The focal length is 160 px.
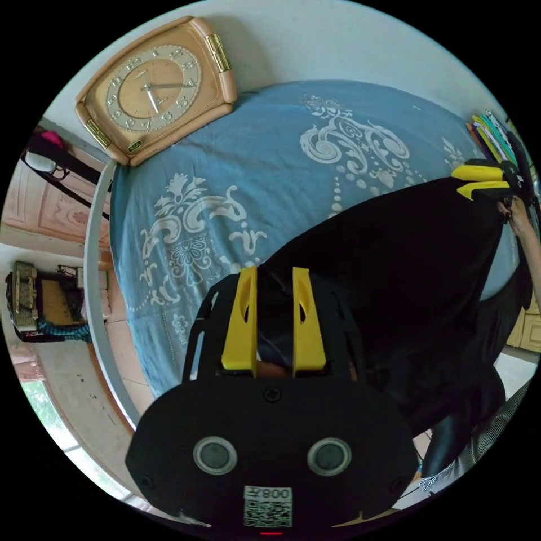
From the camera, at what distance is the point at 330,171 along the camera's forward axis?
0.733 feet

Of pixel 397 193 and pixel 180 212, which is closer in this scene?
pixel 397 193

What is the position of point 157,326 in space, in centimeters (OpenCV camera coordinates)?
(-22.8, 10.0, 25.2)

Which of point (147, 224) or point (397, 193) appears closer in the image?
point (397, 193)

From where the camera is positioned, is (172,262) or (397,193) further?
(172,262)

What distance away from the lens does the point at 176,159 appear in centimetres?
27.2

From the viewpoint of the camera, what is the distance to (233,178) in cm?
24.7

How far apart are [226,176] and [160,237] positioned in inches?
6.93

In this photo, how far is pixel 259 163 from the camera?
0.241 metres

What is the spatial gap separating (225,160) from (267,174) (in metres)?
0.098

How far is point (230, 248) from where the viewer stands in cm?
24.0

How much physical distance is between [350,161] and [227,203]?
23.1cm

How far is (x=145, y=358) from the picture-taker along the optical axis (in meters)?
0.255

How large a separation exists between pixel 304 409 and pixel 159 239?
34.5 centimetres

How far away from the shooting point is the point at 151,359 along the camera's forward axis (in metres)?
0.252

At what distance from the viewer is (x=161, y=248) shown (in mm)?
260

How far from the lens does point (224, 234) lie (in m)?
0.243

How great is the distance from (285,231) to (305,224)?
1.25 inches

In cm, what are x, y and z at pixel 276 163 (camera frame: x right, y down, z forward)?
(0.6, -19.6, 23.7)

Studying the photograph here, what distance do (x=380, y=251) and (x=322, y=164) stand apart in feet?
0.573

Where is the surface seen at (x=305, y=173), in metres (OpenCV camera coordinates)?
(0.053, -0.170, 0.229)
